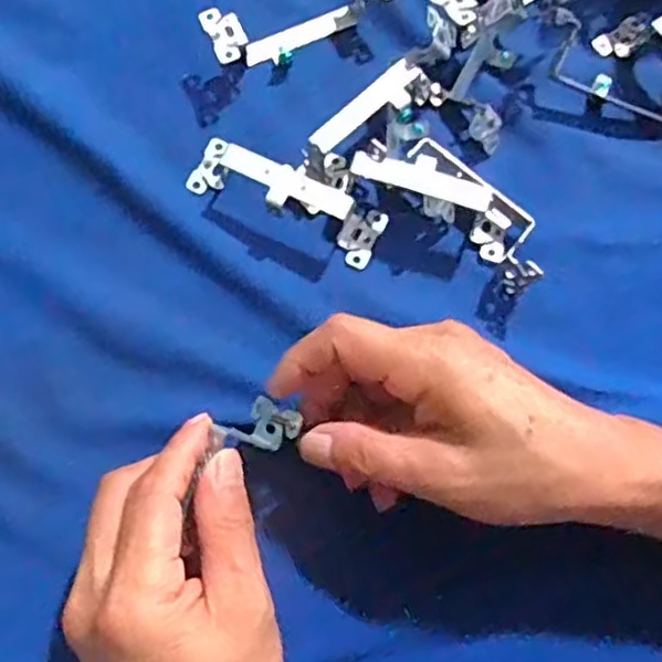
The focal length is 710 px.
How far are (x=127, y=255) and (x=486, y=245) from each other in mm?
188

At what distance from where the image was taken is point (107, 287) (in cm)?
35.9

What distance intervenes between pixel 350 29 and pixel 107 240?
184 mm

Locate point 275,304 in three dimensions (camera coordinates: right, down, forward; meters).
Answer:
(-0.028, -0.014, 0.361)

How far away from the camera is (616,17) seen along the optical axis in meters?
0.412

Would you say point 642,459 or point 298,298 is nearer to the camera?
point 642,459

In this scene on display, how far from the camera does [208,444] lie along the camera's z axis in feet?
0.966

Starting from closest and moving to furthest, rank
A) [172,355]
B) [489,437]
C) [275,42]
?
[489,437] → [172,355] → [275,42]

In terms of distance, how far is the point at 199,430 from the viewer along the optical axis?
29.6 cm

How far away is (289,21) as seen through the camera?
1.301ft

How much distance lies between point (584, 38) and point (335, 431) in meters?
0.276

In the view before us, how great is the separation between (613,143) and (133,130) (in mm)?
263

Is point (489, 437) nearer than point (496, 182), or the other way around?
point (489, 437)

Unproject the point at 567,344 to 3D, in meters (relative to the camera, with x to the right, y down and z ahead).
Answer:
(0.119, 0.006, 0.367)

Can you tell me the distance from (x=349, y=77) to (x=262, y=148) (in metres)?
0.066

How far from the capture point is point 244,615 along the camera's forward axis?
0.263 meters

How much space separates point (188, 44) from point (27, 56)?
90 millimetres

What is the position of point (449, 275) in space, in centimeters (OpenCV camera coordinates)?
(6.2, -2.9, 37.4)

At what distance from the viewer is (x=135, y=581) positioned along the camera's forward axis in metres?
0.247

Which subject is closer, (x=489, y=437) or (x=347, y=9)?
(x=489, y=437)

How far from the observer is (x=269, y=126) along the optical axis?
15.30 inches

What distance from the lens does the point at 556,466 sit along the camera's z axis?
281 mm

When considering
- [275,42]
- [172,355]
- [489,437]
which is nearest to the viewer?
[489,437]
